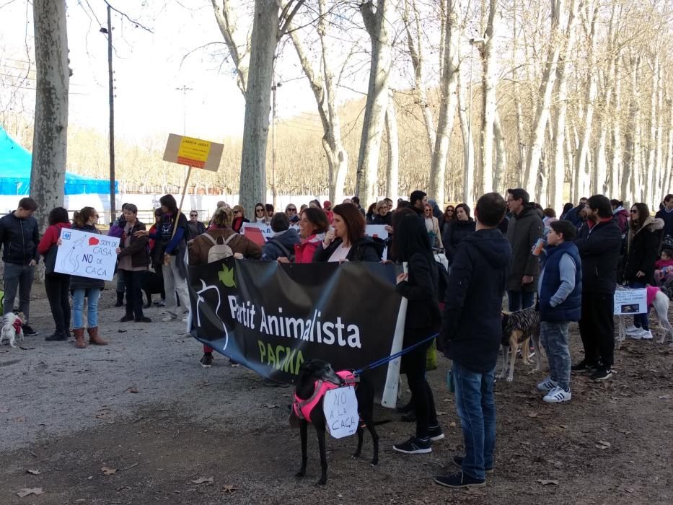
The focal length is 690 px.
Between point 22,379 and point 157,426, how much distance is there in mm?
2521

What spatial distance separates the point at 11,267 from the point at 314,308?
5883 mm

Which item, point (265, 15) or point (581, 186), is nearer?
point (265, 15)

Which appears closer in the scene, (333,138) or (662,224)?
(662,224)

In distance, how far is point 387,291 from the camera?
5781 mm

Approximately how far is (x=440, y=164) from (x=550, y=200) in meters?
18.5

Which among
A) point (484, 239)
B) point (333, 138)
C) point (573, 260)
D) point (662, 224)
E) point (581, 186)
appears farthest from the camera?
point (581, 186)

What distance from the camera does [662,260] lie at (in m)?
14.1

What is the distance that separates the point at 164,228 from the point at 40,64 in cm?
618

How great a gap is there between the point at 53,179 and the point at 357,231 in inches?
440

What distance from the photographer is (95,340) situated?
9.62m

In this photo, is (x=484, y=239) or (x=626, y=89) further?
(x=626, y=89)

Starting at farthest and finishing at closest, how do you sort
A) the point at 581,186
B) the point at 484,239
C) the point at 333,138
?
the point at 581,186 → the point at 333,138 → the point at 484,239

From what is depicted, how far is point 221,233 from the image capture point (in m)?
8.61

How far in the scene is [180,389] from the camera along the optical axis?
24.4 ft

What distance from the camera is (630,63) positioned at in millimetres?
46906

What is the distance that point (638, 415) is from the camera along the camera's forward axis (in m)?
6.61

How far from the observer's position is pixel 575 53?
1193 inches

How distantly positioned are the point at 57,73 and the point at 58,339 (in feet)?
24.7

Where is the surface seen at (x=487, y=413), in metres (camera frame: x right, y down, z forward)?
(1.10, 1.17, 5.00)

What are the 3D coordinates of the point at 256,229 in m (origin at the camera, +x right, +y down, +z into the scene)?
(-1.66, -0.47, 14.23)

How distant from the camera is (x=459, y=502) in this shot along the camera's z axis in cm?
463

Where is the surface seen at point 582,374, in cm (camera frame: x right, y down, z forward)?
(289, 143, 806)
